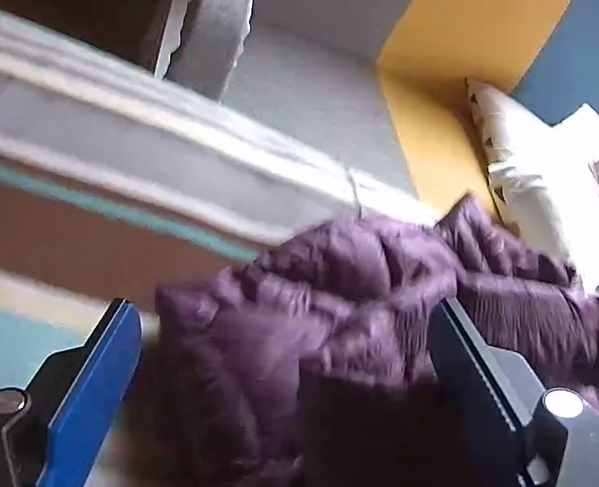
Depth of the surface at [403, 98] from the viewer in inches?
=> In this image, the depth of the surface at [403, 98] is roughly 38.6 inches.
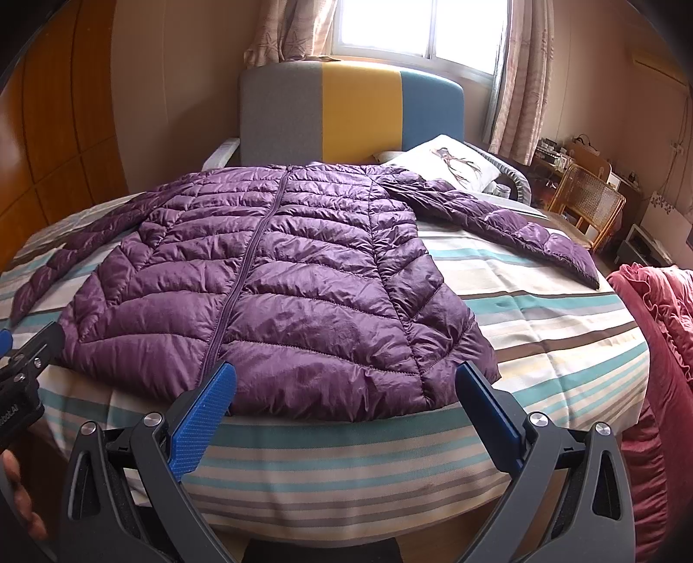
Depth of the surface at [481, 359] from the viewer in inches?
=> In this image, the depth of the surface at [481, 359] is roughly 7.6 inches.
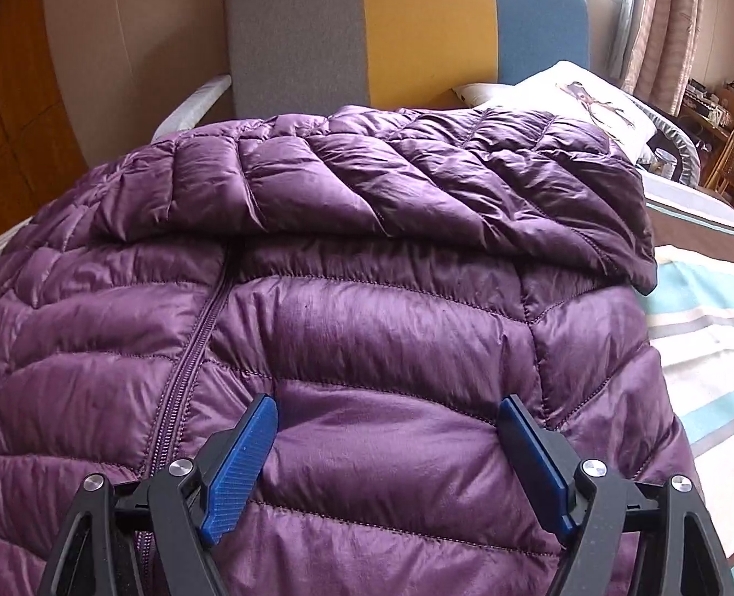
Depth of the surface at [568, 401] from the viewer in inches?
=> In this image, the depth of the surface at [568, 401] is roughly 4.3 inches.
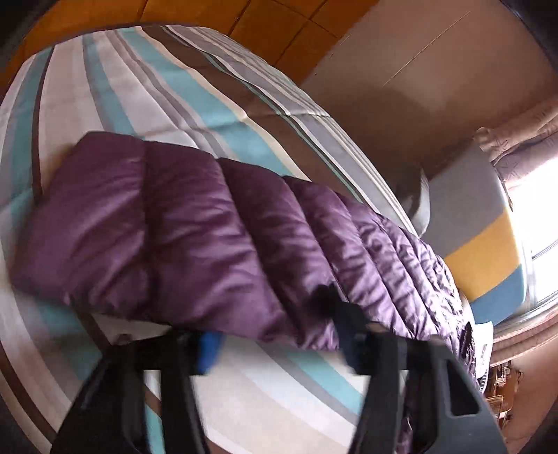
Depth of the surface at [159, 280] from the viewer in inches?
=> In this image, the depth of the surface at [159, 280] is roughly 3.5 inches.
